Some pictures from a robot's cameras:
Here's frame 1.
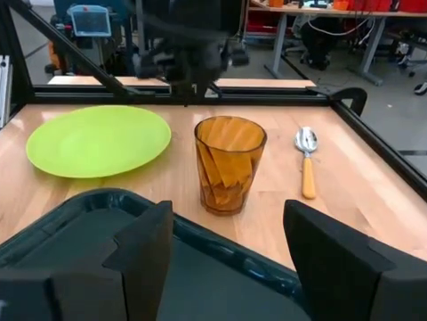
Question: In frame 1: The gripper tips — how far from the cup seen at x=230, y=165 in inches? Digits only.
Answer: 8.5

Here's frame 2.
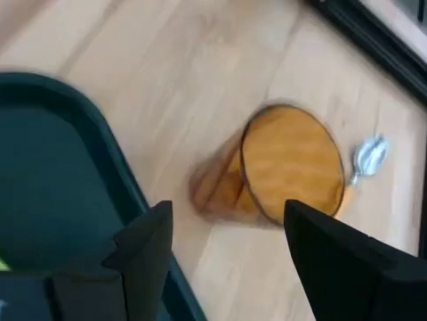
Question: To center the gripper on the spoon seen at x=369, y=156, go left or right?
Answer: right

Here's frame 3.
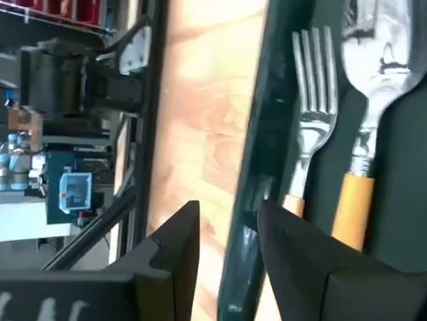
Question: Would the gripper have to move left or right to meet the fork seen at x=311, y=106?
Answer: right

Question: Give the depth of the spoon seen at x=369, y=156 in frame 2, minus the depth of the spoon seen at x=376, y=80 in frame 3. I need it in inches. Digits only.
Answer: 9.4

